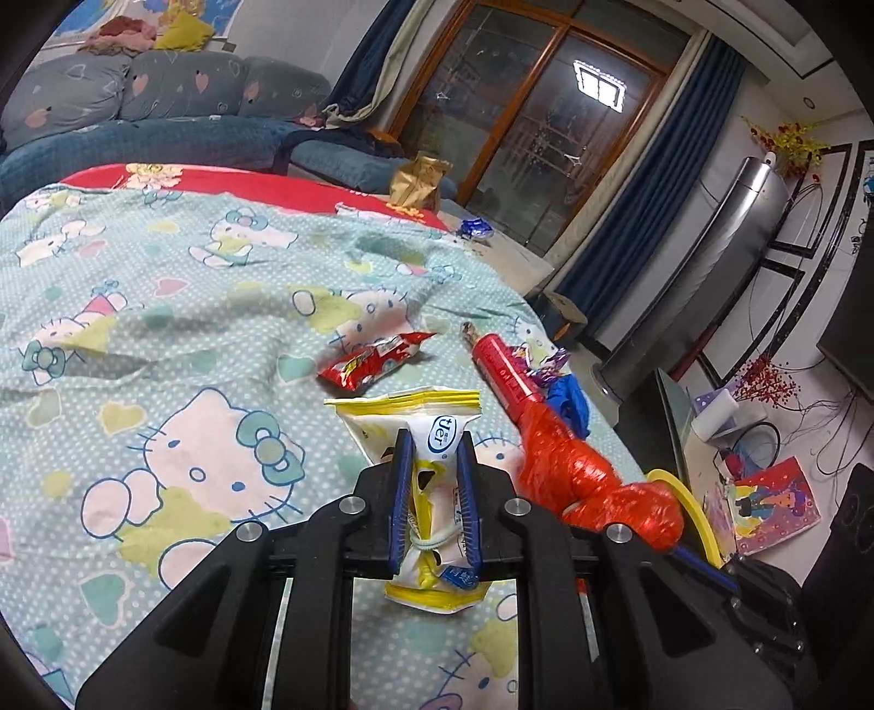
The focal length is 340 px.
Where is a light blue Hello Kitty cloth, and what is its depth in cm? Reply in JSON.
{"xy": [163, 327], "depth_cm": 16.4}
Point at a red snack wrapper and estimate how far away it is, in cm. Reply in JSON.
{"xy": [377, 360], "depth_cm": 24.7}
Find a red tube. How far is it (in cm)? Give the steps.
Pixel: (505, 374)
Edges: (491, 389), (525, 367)
Size in the image = sqrt((525 - 491)^2 + (389 - 367)^2) = 40 px
Real size: about 3.7 cm
Distance from the camera = focal length * real size / size in the image = 340 * 3.7 / 40 = 31.4 cm
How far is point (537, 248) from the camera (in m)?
2.332
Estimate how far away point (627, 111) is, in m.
1.592
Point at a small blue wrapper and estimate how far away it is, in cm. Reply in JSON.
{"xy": [475, 228], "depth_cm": 126.8}
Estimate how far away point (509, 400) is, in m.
0.279
